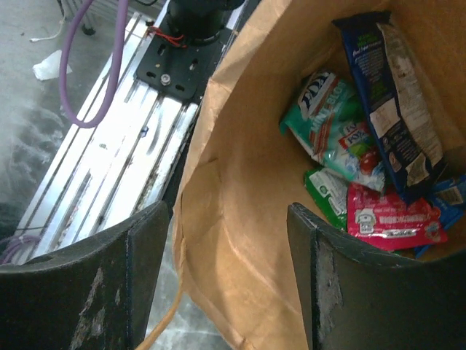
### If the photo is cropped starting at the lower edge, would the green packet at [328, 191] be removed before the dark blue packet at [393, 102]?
Yes

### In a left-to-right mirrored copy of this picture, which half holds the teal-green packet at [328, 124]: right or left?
Left

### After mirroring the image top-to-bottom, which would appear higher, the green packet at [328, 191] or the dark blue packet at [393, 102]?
The green packet

